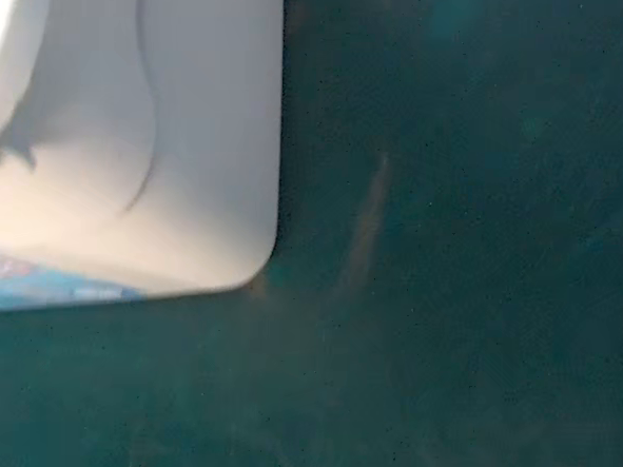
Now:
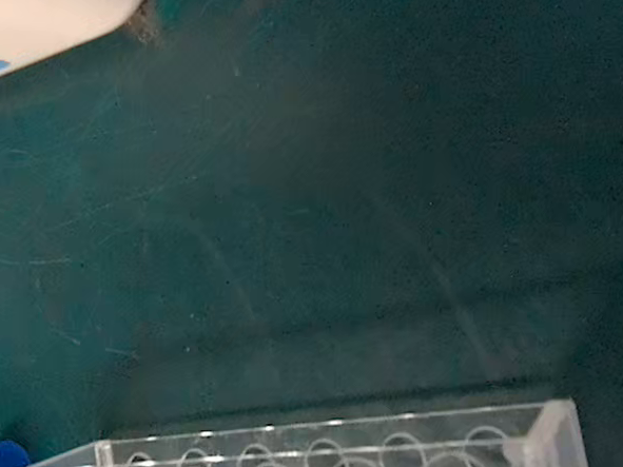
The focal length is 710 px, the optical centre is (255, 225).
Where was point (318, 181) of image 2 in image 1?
[379, 429]
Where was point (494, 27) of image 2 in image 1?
[515, 349]
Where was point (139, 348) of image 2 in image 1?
out of view
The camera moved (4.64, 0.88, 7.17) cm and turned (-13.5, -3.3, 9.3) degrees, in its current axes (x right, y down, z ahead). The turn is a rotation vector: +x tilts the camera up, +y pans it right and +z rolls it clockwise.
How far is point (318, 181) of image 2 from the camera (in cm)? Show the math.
Same point in image 1: (379, 429)
Lens distortion: small, but non-square pixels can throw off triangulation
Estimated depth ≈ 17.7 cm
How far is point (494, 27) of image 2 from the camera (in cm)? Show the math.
Same point in image 1: (515, 349)
Lens distortion: small, but non-square pixels can throw off triangulation
Estimated depth ≈ 15.7 cm
